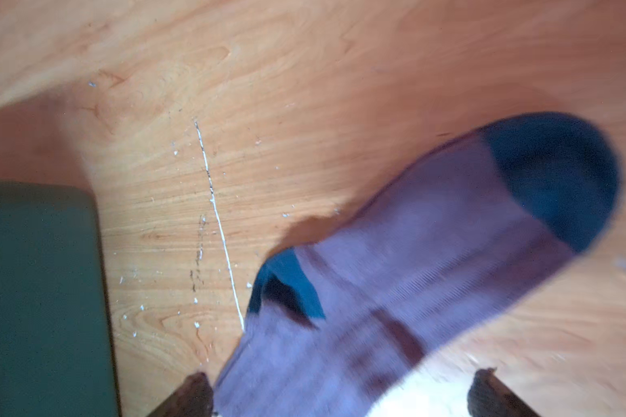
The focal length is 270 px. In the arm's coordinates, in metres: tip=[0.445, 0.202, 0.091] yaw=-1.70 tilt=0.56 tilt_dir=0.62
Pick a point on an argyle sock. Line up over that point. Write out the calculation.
Argyle sock: pixel (501, 204)
Where the gripper would land: (384, 316)
Offset right in the image ≈ 0.057 m
Offset up in the image ≈ 0.059 m
Image right, in the arm's axes = (cos(yaw), sin(yaw)) = (cos(-1.70), sin(-1.70)) = (-0.129, -0.992)
Image up, in the arm's axes = (-sin(yaw), cos(yaw)) = (0.992, -0.129)
Move = offset right · image right + offset up · image up = 0.057 · (-0.129, -0.992) + 0.059 · (0.992, -0.129) = (0.051, -0.064) m
Target = tip + move = (0.445, 0.202) + (0.051, -0.064) = (0.496, 0.138) m
Length of the move = √(0.051² + (-0.064)²) = 0.082 m
Lined up before the move (within 0.02 m)? 0.082 ≥ 0.02, so no
